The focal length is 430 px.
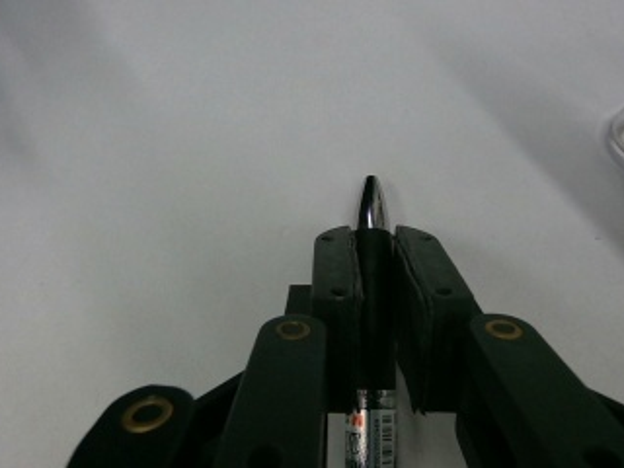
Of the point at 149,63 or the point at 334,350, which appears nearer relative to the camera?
the point at 334,350

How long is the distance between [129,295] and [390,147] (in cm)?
8.6

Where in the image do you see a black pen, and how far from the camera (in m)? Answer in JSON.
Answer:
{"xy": [369, 207], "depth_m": 0.094}

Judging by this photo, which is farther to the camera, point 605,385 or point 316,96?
point 316,96

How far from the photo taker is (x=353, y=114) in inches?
5.06

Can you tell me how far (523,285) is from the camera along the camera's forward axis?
10.6cm

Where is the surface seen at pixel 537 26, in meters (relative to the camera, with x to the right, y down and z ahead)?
(0.070, -0.065, 0.127)

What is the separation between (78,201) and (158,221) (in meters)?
0.028

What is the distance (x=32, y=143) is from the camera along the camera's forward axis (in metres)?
0.144

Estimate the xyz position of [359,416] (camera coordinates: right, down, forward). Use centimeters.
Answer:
(0.9, 3.4, 7.9)

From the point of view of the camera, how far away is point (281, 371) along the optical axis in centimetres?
5.9

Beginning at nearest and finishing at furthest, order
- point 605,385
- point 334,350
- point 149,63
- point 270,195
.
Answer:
point 334,350, point 605,385, point 270,195, point 149,63

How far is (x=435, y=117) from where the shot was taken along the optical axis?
124 millimetres

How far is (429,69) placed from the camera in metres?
0.129

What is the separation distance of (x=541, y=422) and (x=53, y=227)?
0.451 ft

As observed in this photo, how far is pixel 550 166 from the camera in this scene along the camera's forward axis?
114mm

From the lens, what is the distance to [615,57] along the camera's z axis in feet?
0.394

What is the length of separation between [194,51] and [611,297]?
5.73 inches
